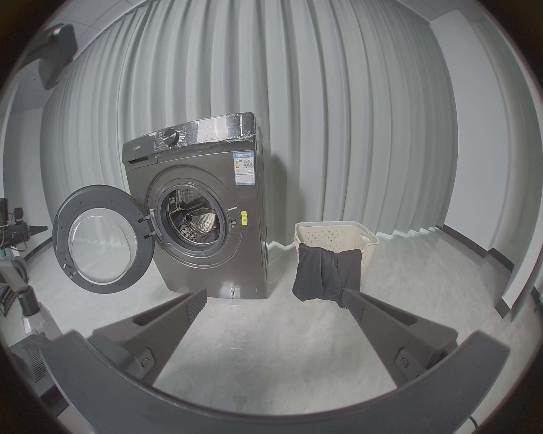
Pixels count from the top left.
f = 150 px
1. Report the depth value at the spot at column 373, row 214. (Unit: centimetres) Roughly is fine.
114
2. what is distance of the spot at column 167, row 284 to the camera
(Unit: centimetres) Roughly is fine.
71
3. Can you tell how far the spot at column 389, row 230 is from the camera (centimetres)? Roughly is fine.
120
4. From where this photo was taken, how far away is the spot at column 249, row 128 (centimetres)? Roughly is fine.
42
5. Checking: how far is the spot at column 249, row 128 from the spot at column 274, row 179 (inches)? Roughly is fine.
26
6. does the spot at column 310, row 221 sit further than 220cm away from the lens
nope
